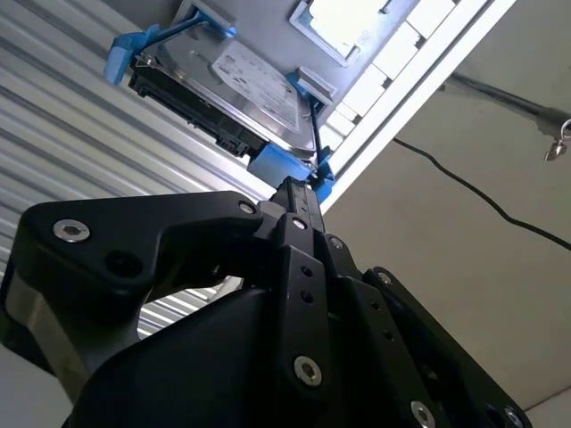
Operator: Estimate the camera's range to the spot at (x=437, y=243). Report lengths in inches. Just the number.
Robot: 58
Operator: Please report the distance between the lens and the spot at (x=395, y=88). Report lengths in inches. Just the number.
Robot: 12
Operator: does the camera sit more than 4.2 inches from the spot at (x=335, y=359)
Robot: no
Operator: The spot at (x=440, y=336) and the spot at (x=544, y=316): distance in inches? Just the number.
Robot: 84
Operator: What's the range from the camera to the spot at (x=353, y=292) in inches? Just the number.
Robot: 4
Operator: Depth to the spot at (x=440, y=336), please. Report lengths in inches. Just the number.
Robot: 4
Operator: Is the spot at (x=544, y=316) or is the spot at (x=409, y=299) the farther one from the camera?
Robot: spot at (x=544, y=316)
